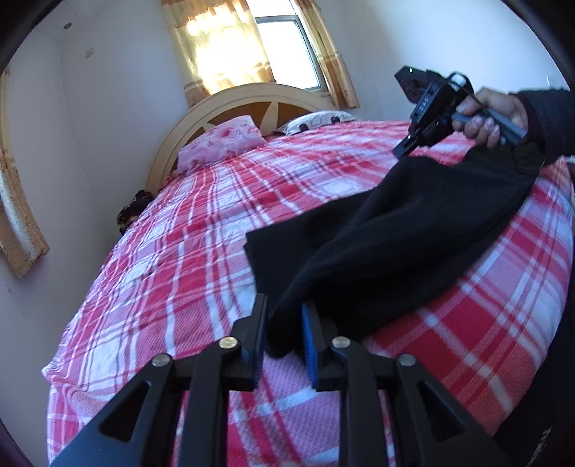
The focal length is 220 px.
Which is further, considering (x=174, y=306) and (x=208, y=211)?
(x=208, y=211)

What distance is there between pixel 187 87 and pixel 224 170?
3.914ft

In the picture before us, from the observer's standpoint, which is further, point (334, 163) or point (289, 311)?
point (334, 163)

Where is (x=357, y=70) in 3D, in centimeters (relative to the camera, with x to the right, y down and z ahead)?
(80.3, -183.3, 164.8)

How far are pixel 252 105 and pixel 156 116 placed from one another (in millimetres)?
805

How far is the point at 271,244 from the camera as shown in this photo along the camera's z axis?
169 millimetres

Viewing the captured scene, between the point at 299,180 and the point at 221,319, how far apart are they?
0.993 ft

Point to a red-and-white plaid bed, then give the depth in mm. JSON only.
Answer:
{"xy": [187, 252], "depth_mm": 265}

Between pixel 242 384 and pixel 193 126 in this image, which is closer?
pixel 242 384

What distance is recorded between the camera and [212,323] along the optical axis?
0.150 m

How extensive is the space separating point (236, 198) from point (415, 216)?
1.126 ft

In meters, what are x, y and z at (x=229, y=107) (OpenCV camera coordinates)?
(-0.415, -1.107, 1.474)

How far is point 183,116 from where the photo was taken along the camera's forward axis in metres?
1.392

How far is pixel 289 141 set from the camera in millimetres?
1069

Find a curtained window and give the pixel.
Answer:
(287, 47)

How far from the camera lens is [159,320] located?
0.163 meters

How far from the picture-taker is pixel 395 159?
37.8 cm

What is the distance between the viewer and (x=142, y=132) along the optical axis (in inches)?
53.09

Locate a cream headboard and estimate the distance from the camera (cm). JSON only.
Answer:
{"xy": [202, 111], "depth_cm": 142.3}

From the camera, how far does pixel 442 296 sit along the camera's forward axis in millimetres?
112
